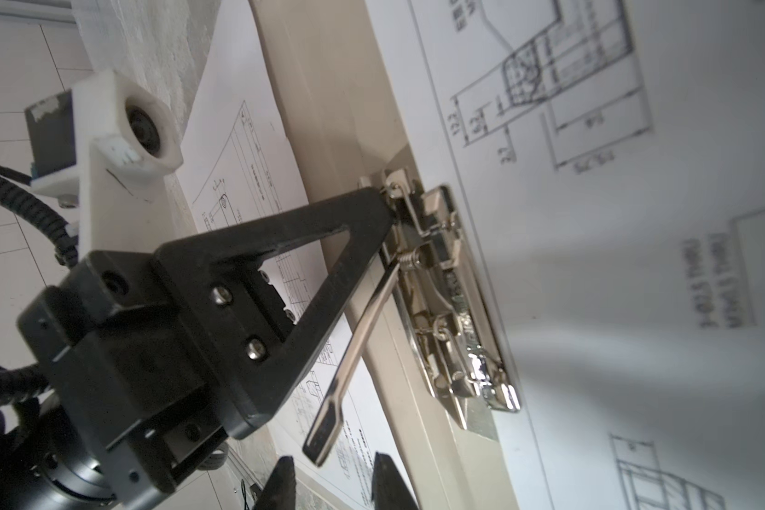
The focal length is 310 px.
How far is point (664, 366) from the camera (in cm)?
7.3
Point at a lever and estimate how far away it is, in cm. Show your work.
Pixel: (352, 352)
Edge pixels: (311, 461), (399, 260)
Span in pixels = sqrt((399 - 311)**2 + (461 - 260)**2) = 219 px
Physical span ~ 7.5 cm
Distance from the camera = focal length * physical span / span in pixels = 310 * 7.5 / 219 = 10.6 cm
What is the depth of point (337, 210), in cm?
11.3
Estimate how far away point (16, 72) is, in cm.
49.3
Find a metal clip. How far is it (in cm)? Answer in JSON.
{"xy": [447, 294], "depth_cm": 11.2}
